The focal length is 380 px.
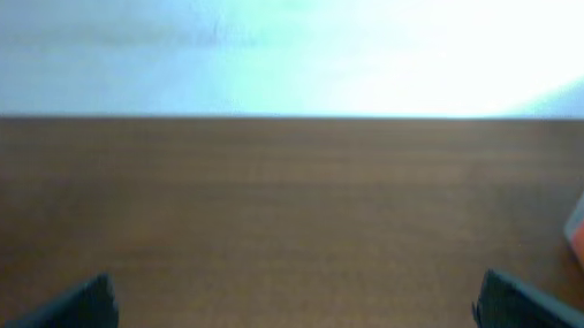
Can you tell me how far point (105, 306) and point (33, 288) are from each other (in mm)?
359

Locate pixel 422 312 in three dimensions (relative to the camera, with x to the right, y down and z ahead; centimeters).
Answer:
(11.8, 13.5, 33.7)

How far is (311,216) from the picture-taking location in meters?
0.433

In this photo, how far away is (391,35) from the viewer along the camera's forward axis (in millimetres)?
509

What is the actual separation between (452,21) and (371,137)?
190mm

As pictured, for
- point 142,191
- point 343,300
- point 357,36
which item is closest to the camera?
point 343,300

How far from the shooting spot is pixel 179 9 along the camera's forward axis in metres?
0.504

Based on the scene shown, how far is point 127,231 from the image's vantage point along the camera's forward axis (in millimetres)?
423

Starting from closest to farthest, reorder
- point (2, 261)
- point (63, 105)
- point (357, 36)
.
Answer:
point (2, 261) → point (357, 36) → point (63, 105)

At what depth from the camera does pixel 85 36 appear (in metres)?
0.535

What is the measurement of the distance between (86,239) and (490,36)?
1.861 ft

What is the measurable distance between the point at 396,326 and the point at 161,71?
0.468 meters

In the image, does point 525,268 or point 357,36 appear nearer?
point 525,268

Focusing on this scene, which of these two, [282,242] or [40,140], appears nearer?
[282,242]

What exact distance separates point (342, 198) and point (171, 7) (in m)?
0.341

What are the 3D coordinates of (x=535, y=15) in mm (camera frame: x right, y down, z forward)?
(321, -196, 479)

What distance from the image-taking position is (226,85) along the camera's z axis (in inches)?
22.57

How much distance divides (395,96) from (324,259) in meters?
0.300

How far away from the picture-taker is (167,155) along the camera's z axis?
529mm

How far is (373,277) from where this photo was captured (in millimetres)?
367

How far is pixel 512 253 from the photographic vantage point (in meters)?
0.382

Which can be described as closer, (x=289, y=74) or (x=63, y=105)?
(x=289, y=74)

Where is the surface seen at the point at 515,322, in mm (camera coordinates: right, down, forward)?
(48, 34, 79)
